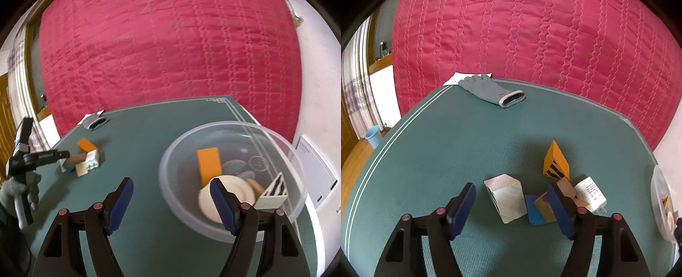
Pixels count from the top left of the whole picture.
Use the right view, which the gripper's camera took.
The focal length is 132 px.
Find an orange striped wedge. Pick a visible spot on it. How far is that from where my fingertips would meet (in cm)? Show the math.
Where the fingertips would meet: pixel (512, 184), depth ≈ 13.1 cm
Orange striped wedge: pixel (555, 164), depth ≈ 14.9 cm
Forward = object depth - fingertip depth = 14.9 - 13.1 = 1.8 cm
Right of the fingertips ≈ 5.1 cm
Down from the fingertips ≈ -1.7 cm
Straight-line distance = √(forward² + right² + down²) = √(1.8² + 5.1² + (-1.7)²) = 5.7 cm
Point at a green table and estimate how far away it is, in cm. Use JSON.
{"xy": [447, 149], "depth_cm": 18.1}
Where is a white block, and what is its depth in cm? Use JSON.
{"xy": [506, 197], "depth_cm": 12.0}
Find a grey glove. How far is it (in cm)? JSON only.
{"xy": [490, 89], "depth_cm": 29.5}
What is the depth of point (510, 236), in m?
0.115
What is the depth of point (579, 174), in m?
0.180
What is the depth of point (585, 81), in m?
0.390
